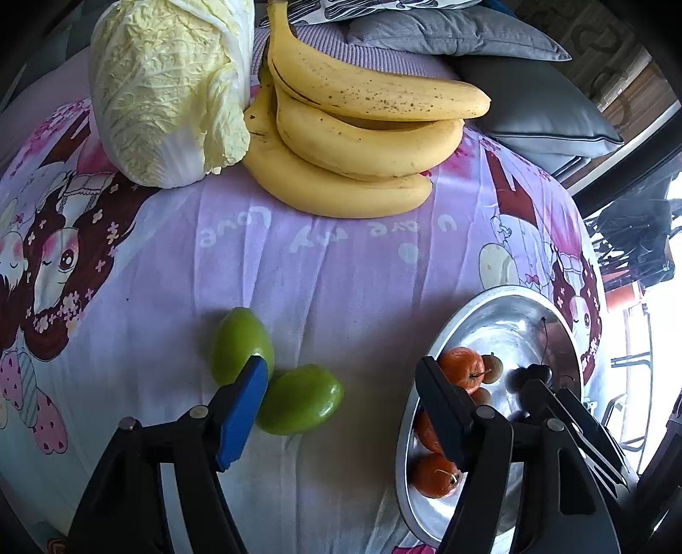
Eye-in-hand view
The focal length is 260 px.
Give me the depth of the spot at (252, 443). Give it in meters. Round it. ~0.14 m
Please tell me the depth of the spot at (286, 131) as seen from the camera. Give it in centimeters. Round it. ~14 cm
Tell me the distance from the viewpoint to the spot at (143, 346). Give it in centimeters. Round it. ~14 cm
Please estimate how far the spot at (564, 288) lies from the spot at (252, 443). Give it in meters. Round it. ~0.37 m
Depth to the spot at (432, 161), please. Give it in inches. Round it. ~7 in
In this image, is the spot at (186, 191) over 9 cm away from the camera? yep
